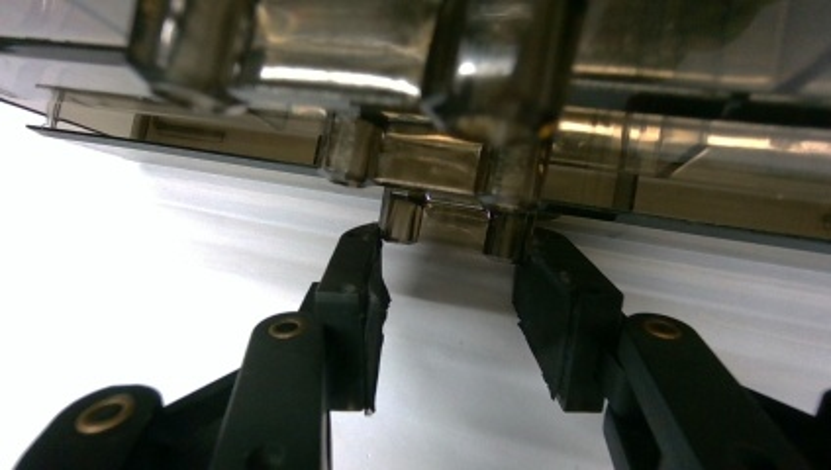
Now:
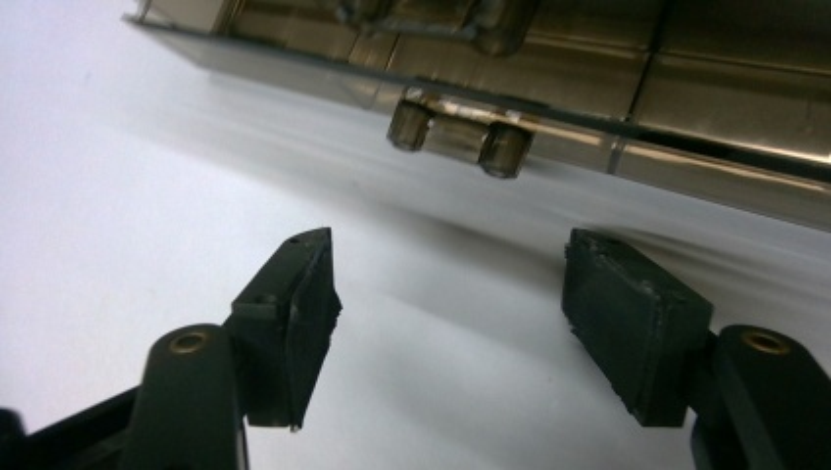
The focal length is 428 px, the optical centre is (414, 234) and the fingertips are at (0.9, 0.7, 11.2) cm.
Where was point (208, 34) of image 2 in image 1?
[130, 140]
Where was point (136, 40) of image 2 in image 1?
[49, 142]
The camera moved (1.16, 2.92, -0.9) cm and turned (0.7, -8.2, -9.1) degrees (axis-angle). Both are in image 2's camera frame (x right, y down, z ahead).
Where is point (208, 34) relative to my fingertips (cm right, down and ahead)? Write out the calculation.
In image 1: (130, 140)
Lens distortion: small
With the camera's turn undone = (130, 140) rotated by (-0.7, 8.2, 9.1) degrees = (228, 117)
Parallax in y = 117 - 34 = 83 px
Pixels from centre = 117 - 234 = -117 px
Depth = (focal length * move down - pixels from centre * move ahead) / parallax = (428 * 2.92 - (-117) * (-0.9)) / 83 = (1249.76 - 105.3) / 83 = 1144.46 / 83 = 13.8 cm
Right of the camera = (x - centre x) * depth / focal length = (208 - 414) * 13.8 / 428 = -6.6 cm
Down from the camera = (y - centre y) * depth / focal length = (34 - 234) * 13.8 / 428 = -6.4 cm
From the fingertips = (right, down, depth) - fingertips = (-6.6, -6.4, 13.8) - (0.9, 0.7, 11.2) = (-7.5, -7.1, 2.6) cm
Between the fingers? no
